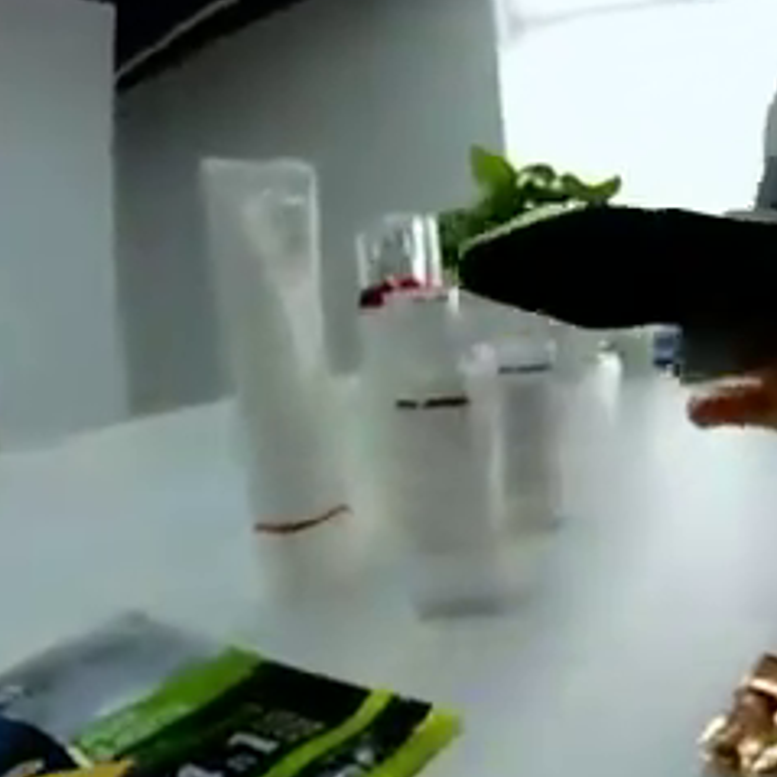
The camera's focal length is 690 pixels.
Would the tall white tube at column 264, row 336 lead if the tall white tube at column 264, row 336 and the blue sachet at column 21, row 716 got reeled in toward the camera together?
no

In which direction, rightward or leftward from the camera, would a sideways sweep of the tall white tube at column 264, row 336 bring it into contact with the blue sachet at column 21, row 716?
leftward

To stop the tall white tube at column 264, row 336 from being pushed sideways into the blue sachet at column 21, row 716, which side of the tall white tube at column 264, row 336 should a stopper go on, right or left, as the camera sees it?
left

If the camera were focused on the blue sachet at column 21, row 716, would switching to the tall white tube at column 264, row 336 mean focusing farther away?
yes

